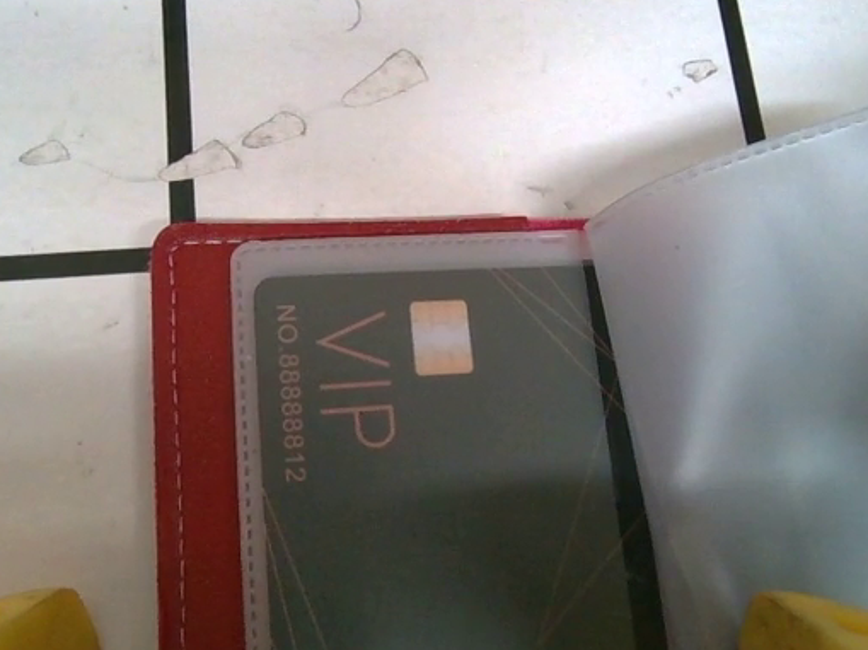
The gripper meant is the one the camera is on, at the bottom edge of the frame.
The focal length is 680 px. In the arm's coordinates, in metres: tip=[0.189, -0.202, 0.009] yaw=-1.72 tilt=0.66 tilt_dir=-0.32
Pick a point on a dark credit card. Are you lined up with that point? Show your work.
Dark credit card: at (439, 526)
Where the gripper would land if lowered vertically: (411, 623)
Gap right in the picture ≈ 0.003 m
Gap up in the picture ≈ 0.014 m
Picture right, in the arm's axes = (cos(yaw), sin(yaw)) = (cos(-1.72), sin(-1.72)) = (-0.149, -0.989)
Picture up, in the arm's axes = (-sin(yaw), cos(yaw)) = (0.989, -0.149)
Move = gap right · picture right + gap up · picture up = 0.003 · (-0.149, -0.989) + 0.014 · (0.989, -0.149) = (0.013, -0.005) m
Goal = tip + move = (0.189, -0.202) + (0.013, -0.005) = (0.202, -0.207) m
Length of the move = √(0.013² + (-0.005)²) = 0.014 m
Lined up (within 0.02 m)? 0.014 < 0.02, so yes
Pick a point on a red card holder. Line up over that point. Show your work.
Red card holder: at (200, 512)
Where the gripper would land if lowered vertically: (411, 623)
Gap right in the picture ≈ -0.029 m
Gap up in the picture ≈ 0.015 m
Picture right, in the arm's axes = (cos(yaw), sin(yaw)) = (cos(-1.72), sin(-1.72)) = (-0.149, -0.989)
Picture up, in the arm's axes = (-sin(yaw), cos(yaw)) = (0.989, -0.149)
Move = gap right · picture right + gap up · picture up = -0.029 · (-0.149, -0.989) + 0.015 · (0.989, -0.149) = (0.019, 0.026) m
Goal = tip + move = (0.189, -0.202) + (0.019, 0.026) = (0.208, -0.176) m
Length of the move = √(0.019² + 0.026²) = 0.032 m
Lined up already (within 0.02 m)? 0.032 ≥ 0.02, so no
